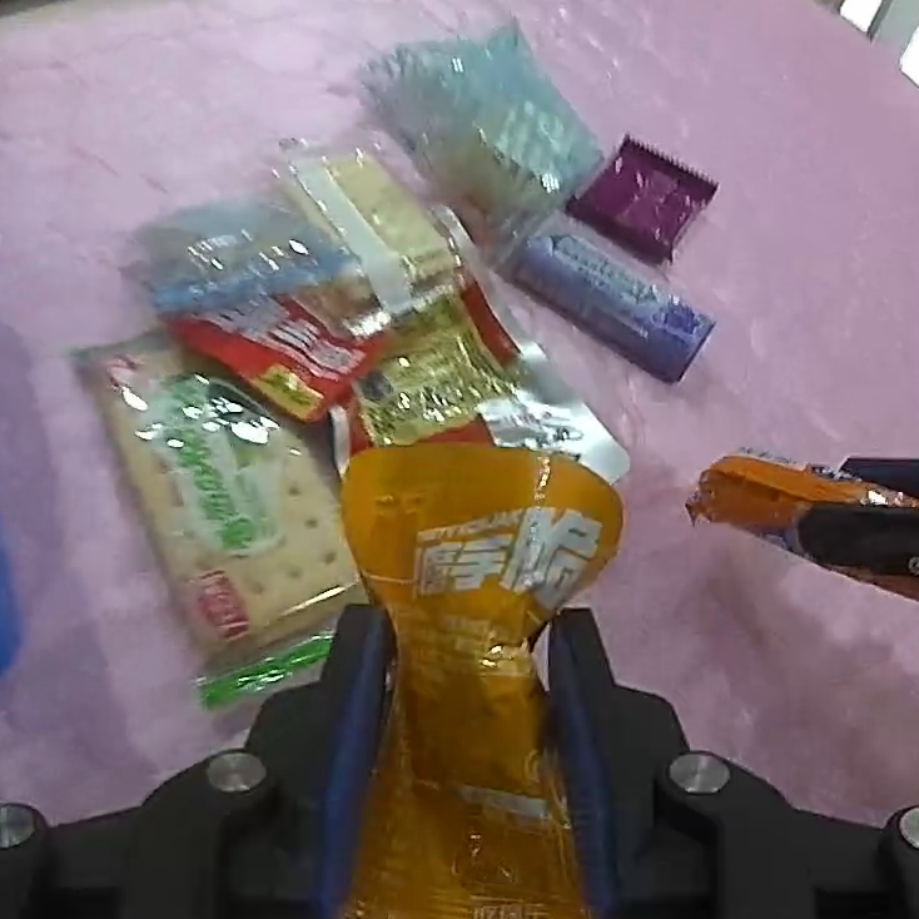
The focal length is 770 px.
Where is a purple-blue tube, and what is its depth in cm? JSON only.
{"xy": [614, 301], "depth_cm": 26.6}
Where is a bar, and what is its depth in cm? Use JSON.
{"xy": [764, 495], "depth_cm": 20.3}
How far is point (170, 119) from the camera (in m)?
0.30
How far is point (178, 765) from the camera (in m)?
0.16
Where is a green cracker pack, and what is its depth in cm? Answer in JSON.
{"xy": [213, 488], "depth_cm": 19.7}
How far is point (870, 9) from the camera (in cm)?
145.9
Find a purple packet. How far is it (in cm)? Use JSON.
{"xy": [645, 200], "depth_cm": 31.8}
